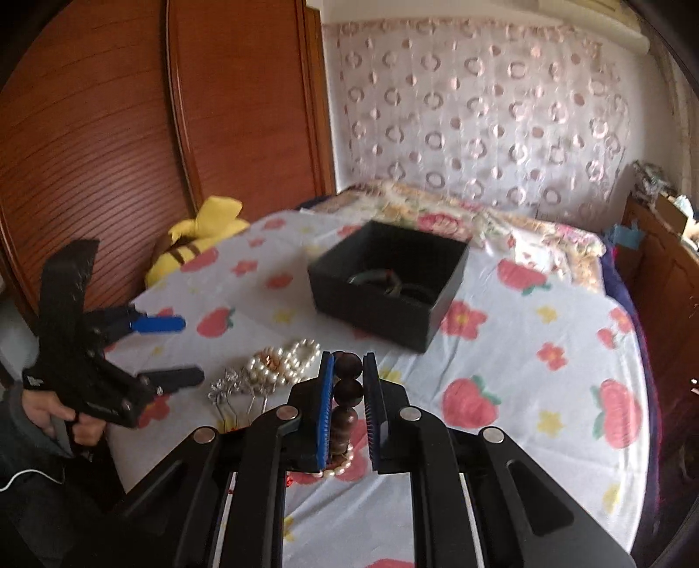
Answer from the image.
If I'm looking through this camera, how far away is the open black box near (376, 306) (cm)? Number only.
22.8
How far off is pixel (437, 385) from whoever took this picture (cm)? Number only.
20.4
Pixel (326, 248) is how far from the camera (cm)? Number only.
39.7
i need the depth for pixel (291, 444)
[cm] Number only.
7.0
